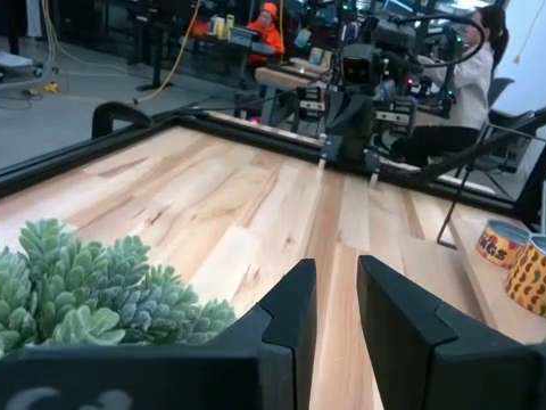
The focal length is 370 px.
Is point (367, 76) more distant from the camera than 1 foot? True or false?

True.

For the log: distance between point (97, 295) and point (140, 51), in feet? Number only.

16.3

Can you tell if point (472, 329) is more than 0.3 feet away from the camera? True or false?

False.

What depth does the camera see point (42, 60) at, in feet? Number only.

13.9

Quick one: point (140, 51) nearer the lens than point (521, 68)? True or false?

False.

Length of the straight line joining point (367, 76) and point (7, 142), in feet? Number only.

9.5

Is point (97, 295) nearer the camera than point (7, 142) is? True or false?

True.

